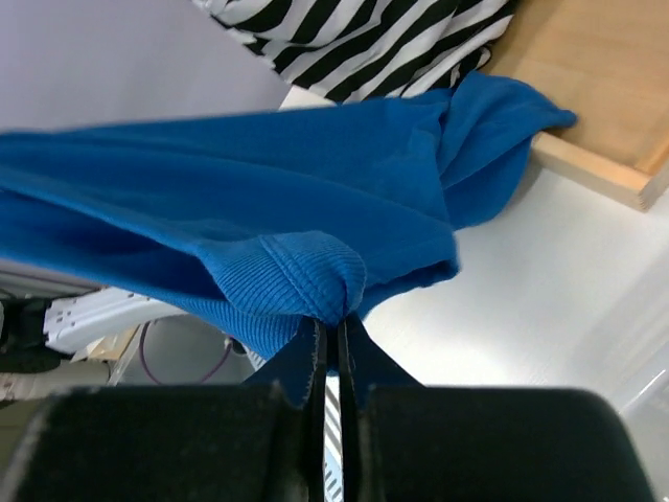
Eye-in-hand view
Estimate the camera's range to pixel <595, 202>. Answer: 37.9 centimeters.
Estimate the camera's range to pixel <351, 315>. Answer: 12.3 centimeters.
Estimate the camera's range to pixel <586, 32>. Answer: 41.9 centimeters.
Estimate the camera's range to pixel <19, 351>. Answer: 52.6 centimeters.
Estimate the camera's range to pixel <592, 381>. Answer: 34.5 centimeters.
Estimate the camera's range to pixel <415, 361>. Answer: 45.7 centimeters.
